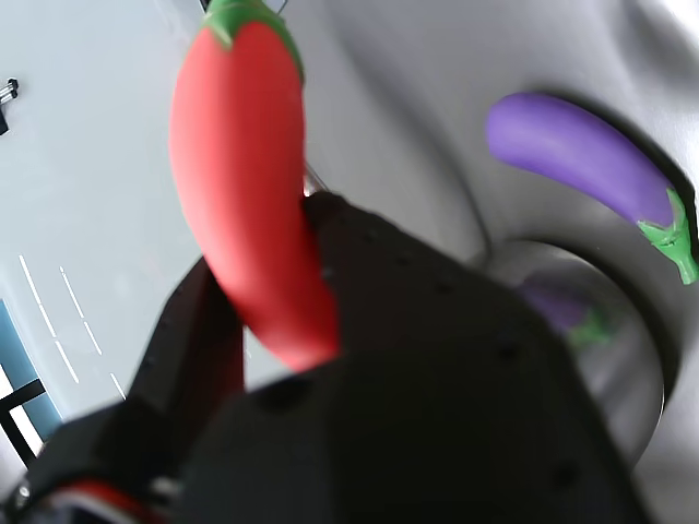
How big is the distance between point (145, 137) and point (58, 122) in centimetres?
11.8

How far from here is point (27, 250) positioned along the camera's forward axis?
43.1 cm

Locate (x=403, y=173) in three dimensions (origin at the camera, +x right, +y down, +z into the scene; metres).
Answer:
(0.054, -0.077, 0.385)

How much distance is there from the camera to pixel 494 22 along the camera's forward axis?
0.766ft

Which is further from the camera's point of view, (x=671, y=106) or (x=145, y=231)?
(x=145, y=231)

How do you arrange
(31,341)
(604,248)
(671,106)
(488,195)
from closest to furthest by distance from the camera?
(671,106), (604,248), (488,195), (31,341)

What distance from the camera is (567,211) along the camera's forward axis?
258 mm

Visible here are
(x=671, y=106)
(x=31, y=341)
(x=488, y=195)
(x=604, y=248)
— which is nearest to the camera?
(x=671, y=106)

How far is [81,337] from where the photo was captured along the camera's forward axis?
442 millimetres

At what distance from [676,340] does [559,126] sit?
148 mm

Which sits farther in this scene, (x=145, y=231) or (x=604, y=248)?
(x=145, y=231)

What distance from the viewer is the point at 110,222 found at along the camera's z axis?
0.471m

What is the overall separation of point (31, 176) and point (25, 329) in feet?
0.577

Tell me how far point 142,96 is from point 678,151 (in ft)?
1.772

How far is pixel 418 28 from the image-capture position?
28.7cm

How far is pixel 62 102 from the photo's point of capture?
457mm

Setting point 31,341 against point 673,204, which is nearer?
point 673,204

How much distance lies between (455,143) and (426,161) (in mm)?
40

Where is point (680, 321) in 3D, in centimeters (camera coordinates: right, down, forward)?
(19.9, 3.3, 20.8)

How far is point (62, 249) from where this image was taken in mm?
444

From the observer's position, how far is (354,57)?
36.3 cm

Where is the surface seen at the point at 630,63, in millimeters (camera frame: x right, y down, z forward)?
(144, -99, 173)

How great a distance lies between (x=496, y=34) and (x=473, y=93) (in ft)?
0.159
